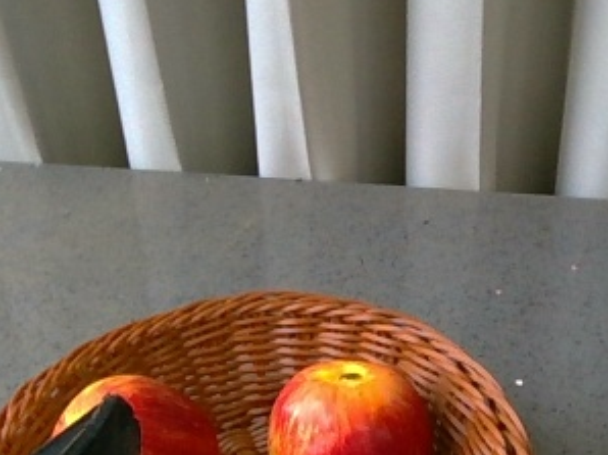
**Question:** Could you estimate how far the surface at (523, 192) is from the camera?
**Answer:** ~717mm

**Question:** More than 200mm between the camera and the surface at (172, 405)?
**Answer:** yes

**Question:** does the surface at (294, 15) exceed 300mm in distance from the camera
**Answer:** yes

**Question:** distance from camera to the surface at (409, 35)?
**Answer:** ~647mm

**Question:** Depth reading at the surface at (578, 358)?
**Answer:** ~490mm

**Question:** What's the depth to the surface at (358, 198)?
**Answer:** ~691mm

